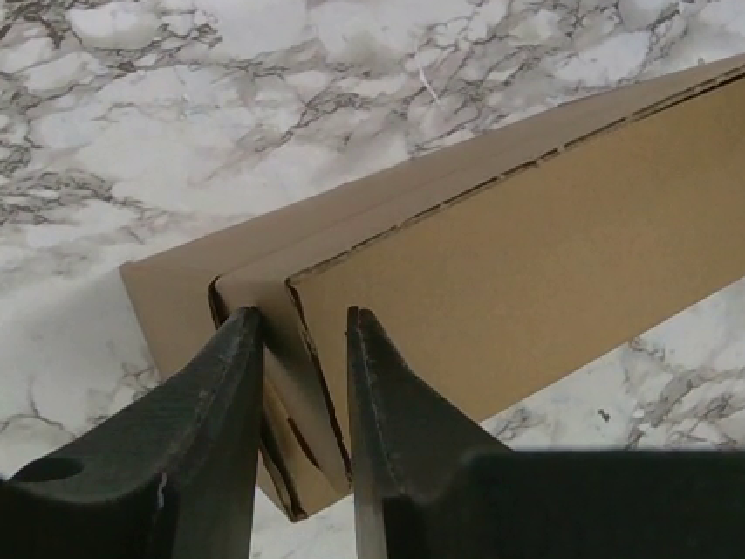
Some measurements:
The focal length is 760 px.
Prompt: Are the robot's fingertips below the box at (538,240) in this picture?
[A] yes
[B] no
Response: A

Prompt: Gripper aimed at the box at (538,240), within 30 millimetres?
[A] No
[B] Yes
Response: A

